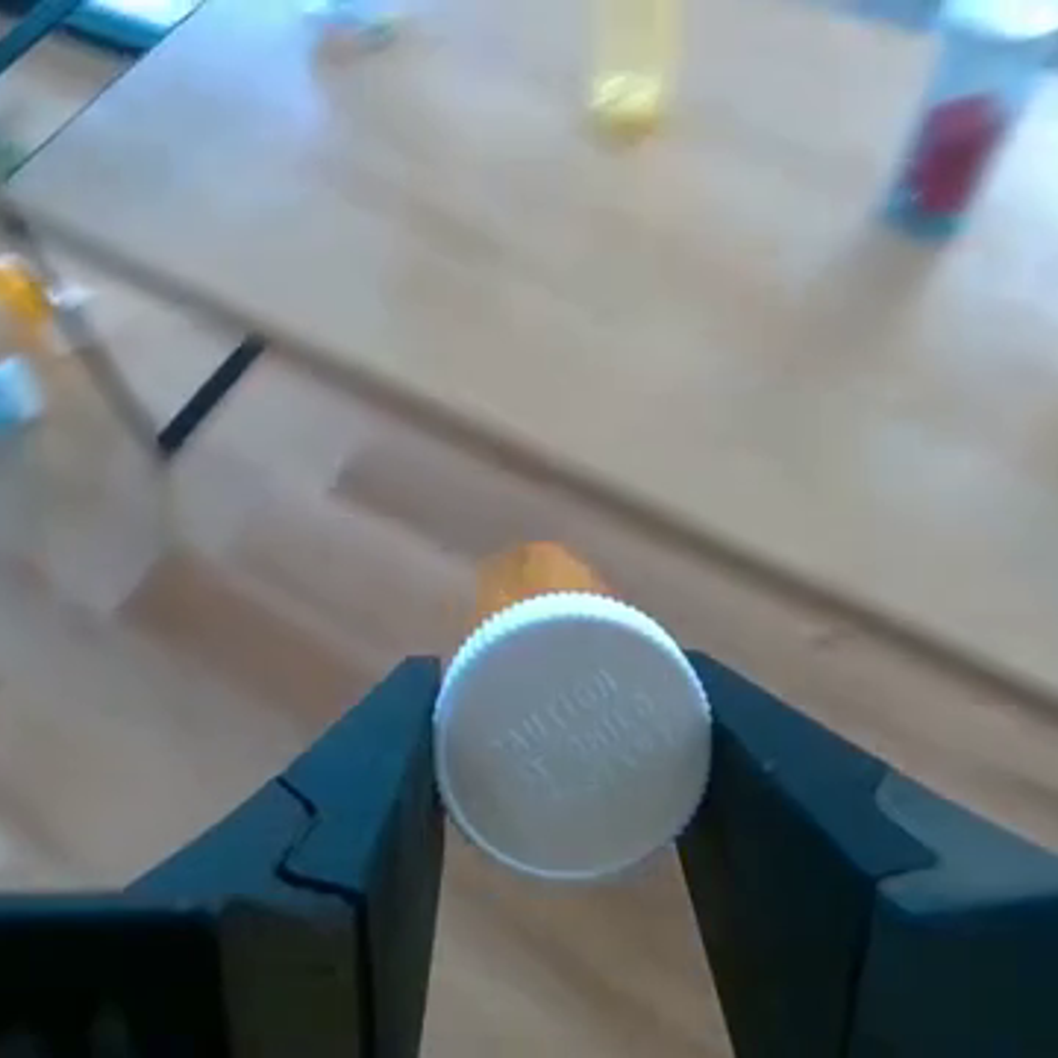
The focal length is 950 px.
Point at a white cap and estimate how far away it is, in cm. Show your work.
Pixel: (574, 724)
Opposite edges: (573, 595), (573, 880)
Span in pixels = 880 - 595 = 285 px
Physical span ~ 2.7 cm
Distance from the camera = focal length * physical span / span in pixels = 950 * 2.7 / 285 = 9.0 cm
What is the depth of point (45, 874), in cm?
34.3
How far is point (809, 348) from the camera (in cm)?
24.7
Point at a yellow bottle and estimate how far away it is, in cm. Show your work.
Pixel: (633, 83)
Opposite edges: (595, 66), (671, 69)
Span in pixels = sqrt((671 - 595)**2 + (69 - 66)**2) = 76 px
Physical span ~ 2.3 cm
Distance from the camera = focal length * physical span / span in pixels = 950 * 2.3 / 76 = 28.8 cm
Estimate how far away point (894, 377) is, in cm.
24.0
